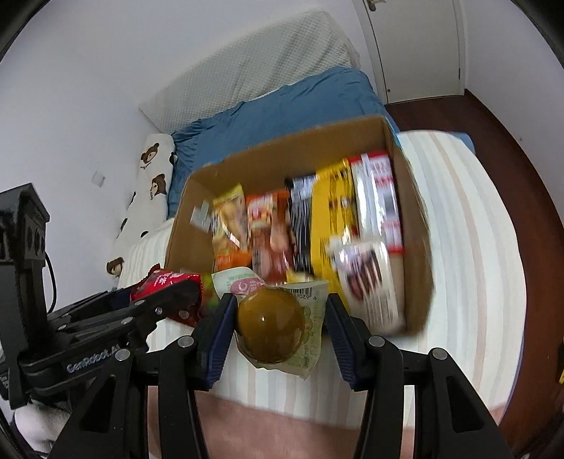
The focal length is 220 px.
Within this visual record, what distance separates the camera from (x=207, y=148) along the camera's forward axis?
4.138 feet

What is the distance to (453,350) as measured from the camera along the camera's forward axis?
0.172 meters

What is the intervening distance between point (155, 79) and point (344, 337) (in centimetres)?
181.2

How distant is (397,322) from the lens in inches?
8.00

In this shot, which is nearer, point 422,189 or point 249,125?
point 422,189

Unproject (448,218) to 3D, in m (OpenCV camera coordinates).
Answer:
(0.221, -0.018, 0.235)

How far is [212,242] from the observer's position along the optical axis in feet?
1.249

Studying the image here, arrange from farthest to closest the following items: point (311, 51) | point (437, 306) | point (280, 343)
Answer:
point (311, 51)
point (437, 306)
point (280, 343)

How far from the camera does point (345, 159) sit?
30.2 cm

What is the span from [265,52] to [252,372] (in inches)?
61.44

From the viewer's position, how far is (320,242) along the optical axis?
263 millimetres

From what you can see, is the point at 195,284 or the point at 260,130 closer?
the point at 195,284

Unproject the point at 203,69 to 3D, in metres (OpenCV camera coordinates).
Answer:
(-0.520, -1.083, 1.138)

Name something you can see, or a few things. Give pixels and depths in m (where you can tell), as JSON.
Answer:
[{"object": "red packet", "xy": [166, 284]}, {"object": "clear-wrapped brown jelly cup", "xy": [270, 329]}, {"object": "pink bed cover", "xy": [267, 429], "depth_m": 0.231}]

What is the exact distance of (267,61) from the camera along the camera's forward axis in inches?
44.70

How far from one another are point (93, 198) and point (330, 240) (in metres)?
1.340

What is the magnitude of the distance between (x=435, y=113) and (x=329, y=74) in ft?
3.060

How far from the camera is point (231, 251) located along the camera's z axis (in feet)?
1.116
